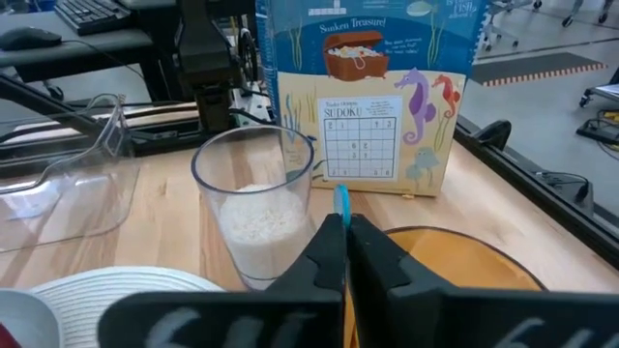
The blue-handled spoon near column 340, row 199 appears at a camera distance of 108 mm.
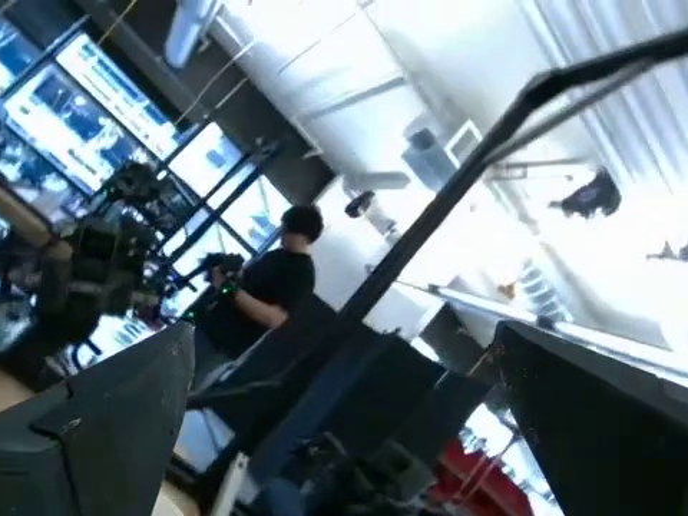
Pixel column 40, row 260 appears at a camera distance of 524 mm.
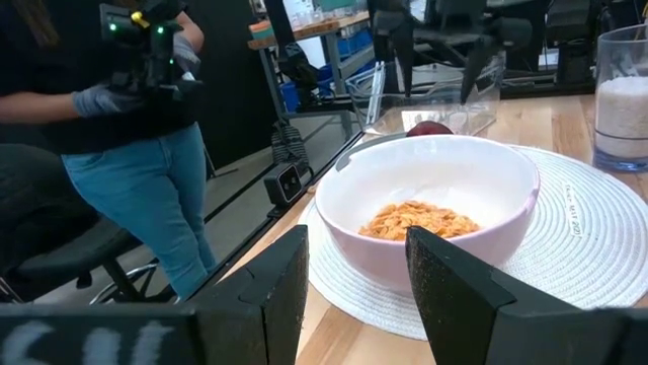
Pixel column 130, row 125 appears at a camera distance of 786 mm.
